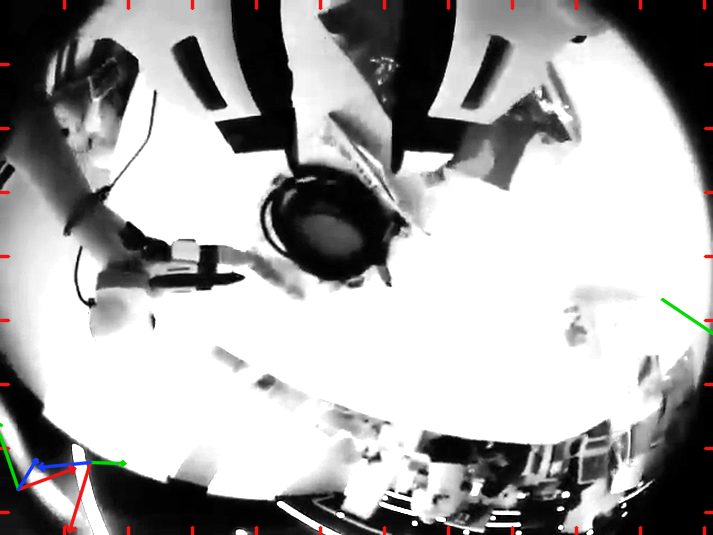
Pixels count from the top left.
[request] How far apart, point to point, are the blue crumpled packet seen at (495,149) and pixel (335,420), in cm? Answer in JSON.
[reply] {"value_cm": 298.8}
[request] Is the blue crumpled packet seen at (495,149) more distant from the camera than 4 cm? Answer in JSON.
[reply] {"value": true}
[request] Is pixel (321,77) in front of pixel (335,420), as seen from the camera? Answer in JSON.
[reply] {"value": true}
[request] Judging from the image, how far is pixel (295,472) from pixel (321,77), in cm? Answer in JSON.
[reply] {"value_cm": 499.8}
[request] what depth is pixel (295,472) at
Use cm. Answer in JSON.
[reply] {"value_cm": 317.5}
